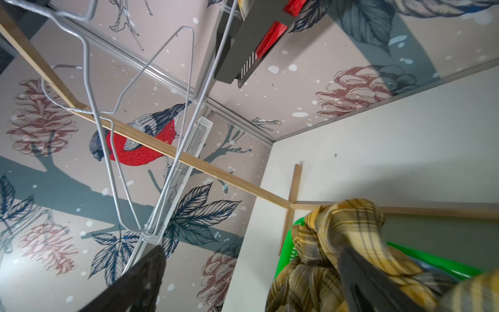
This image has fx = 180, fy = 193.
- What's the image-vertical offset of the green basket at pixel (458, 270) from the gripper's line in the wrist camera? Use metres. Tell me briefly.
- It's 0.092 metres down.
- The green basket: how far in front of the fingers, along the direction the hand points? Use metres. Tell me briefly.
- That'd be 0.050 metres.
- Does the green basket appear on the right-hand side relative to the gripper? Yes or no?
- yes
